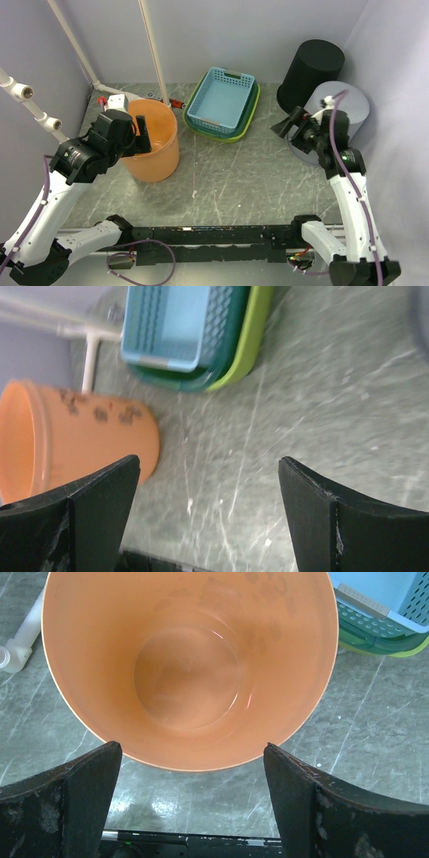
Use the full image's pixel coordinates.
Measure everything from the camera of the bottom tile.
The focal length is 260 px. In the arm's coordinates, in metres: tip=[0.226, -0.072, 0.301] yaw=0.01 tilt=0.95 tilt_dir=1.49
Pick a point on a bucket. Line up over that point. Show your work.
Bucket: pixel (188, 673)
Where the gripper would land: (177, 737)
Gap right in the image ~ 0.016 m
Gap up in the image ~ 0.109 m
Image right, in the arm's axes = (cos(yaw), sin(yaw)) = (cos(0.01), sin(0.01)) = (1.000, 0.010)
Image up, in the arm's axes = (-sin(yaw), cos(yaw)) = (-0.010, 1.000)
Move = gap right * image right + gap up * image up = 0.016 * (1.000, 0.010) + 0.109 * (-0.010, 1.000) = (0.015, 0.109) m
Goal = tip + move = (0.226, -0.072) + (0.015, 0.109) = (0.241, 0.037) m
Distance to move = sqrt(0.015**2 + 0.109**2) = 0.110 m
Lined up before the move (within 0.02 m)? 0.110 >= 0.02, so no
